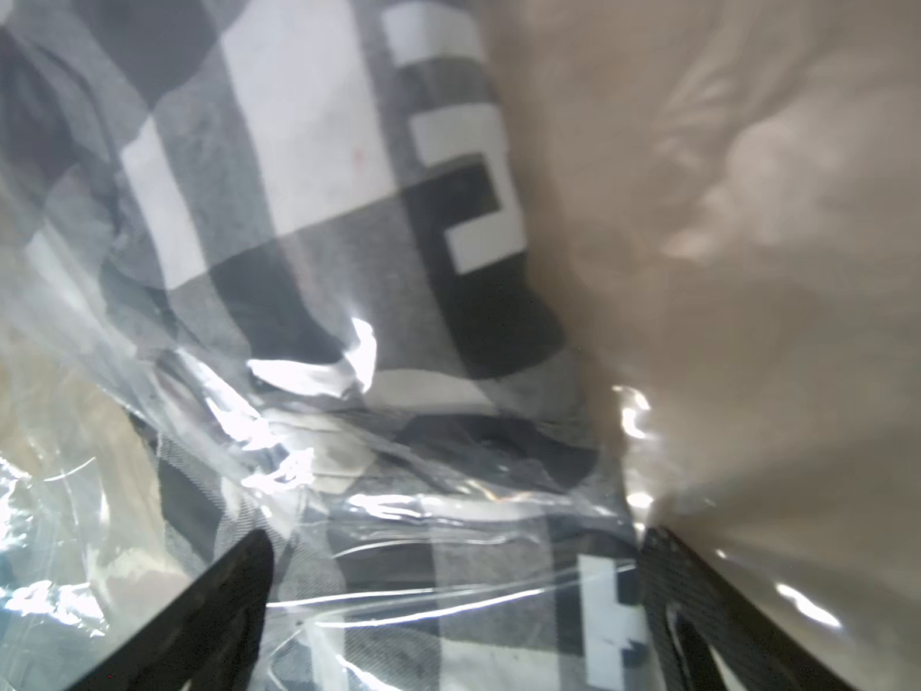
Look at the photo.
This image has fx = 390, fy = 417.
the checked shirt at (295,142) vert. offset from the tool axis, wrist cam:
8.6 centimetres up
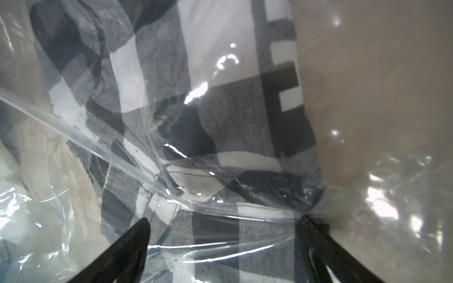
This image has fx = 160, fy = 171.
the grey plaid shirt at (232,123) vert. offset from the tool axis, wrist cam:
5.7 centimetres up
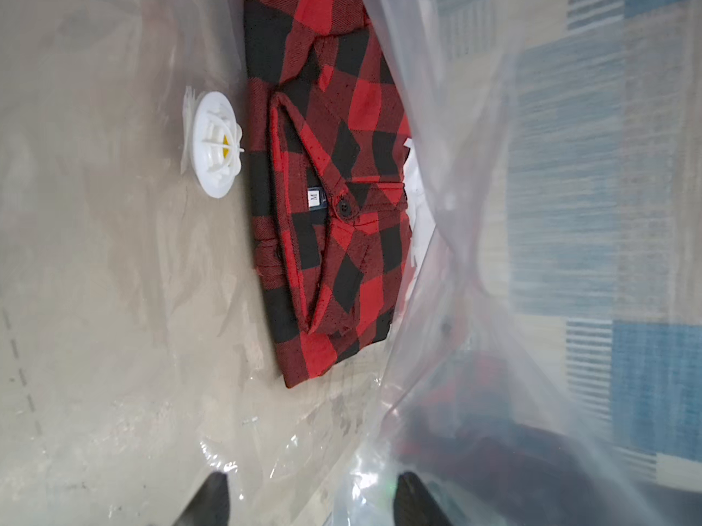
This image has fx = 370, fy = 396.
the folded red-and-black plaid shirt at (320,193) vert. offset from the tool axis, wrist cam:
2.0 centimetres up
